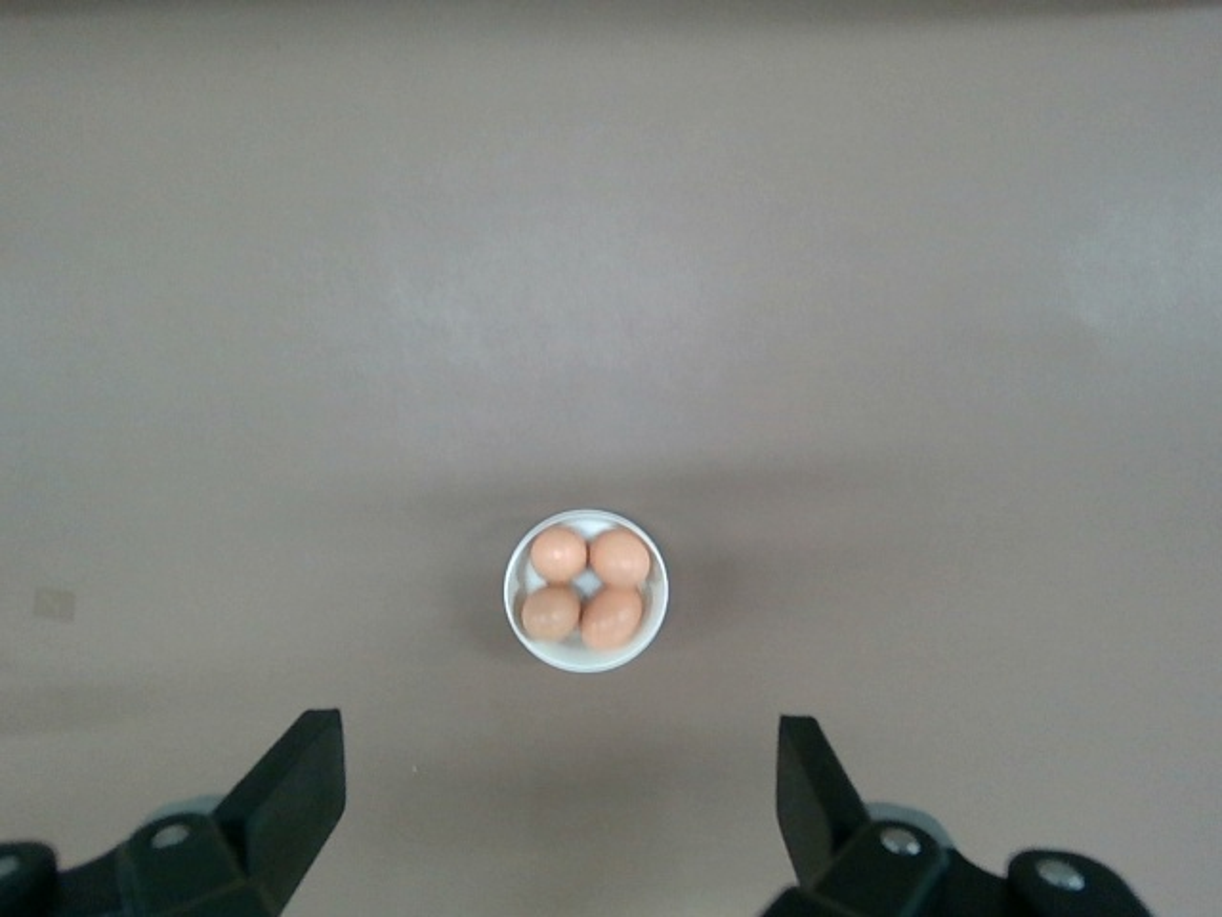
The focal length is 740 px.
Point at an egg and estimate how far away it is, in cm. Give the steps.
Position in the image: (613, 612)
Opposite edges: (611, 587), (611, 648)
Span in pixels = 648 − 587 = 61 px
Physical span ≈ 4.5 cm
Depth = focal length × physical span ÷ span in pixels = 740 × 4.5 ÷ 61 = 54.6 cm
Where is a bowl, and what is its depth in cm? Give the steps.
Position in the image: (569, 654)
Opposite edges: (505, 591), (667, 591)
Span in pixels = 667 − 505 = 162 px
Physical span ≈ 12.0 cm
Depth = focal length × physical span ÷ span in pixels = 740 × 12.0 ÷ 162 = 54.8 cm
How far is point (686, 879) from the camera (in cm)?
62.0
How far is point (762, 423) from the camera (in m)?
0.581
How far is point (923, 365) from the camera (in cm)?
58.4
